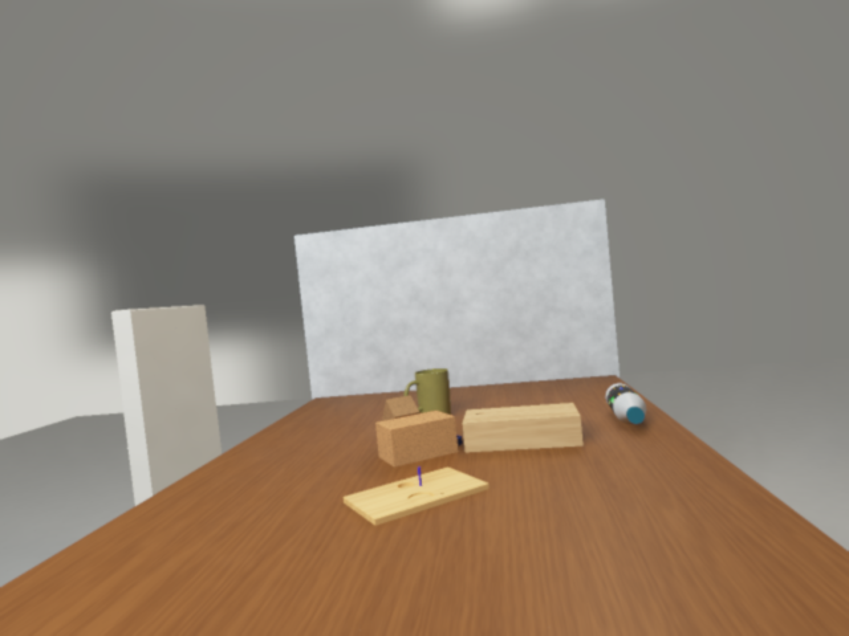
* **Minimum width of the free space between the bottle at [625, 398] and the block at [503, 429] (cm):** 8.0
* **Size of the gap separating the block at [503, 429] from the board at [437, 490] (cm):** 10.6
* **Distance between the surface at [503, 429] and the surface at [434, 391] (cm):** 30.6
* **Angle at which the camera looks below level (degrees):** 2
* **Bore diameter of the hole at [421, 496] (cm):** 3.6
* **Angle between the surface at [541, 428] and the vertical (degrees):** 0
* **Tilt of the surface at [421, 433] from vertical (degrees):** 0
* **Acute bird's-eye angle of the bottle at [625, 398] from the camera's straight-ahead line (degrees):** 10
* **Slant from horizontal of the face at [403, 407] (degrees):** 39
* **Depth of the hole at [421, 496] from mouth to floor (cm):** 0.3
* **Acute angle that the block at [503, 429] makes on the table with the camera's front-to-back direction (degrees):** 81
